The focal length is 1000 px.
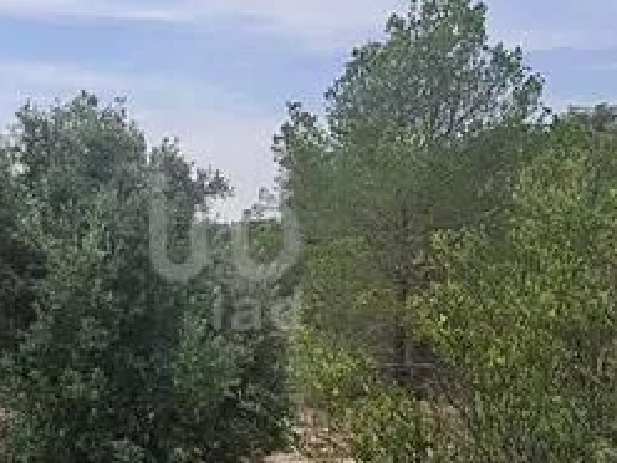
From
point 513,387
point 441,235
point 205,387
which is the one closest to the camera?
point 513,387

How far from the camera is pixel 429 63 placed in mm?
9500

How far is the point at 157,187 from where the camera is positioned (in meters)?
6.56

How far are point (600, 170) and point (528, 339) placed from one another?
791 mm

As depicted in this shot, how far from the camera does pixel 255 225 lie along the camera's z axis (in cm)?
786

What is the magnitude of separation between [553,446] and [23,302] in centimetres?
469

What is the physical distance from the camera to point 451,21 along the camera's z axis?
9.38m

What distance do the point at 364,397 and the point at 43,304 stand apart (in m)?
3.78

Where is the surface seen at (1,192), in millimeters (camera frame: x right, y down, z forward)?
(-2050, -257, 6511)

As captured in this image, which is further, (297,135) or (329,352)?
(297,135)

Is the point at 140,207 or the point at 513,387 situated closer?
the point at 513,387

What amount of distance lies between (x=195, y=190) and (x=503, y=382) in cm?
451

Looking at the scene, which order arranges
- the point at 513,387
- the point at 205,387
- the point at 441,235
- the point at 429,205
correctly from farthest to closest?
the point at 429,205 > the point at 205,387 > the point at 441,235 > the point at 513,387

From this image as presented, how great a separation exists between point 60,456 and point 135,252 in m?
1.38

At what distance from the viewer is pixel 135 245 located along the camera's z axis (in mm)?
6314

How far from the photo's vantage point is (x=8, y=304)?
6462 mm

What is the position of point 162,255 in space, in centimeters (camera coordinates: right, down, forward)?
(-95, 15, 640)

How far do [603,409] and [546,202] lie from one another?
63 centimetres

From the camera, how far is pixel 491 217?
8.18m

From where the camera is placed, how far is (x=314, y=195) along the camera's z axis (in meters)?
9.37

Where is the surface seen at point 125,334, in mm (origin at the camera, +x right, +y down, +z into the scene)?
(-1181, 666, 6340)

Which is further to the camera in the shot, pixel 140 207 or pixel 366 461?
pixel 140 207

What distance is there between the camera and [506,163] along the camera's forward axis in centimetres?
910
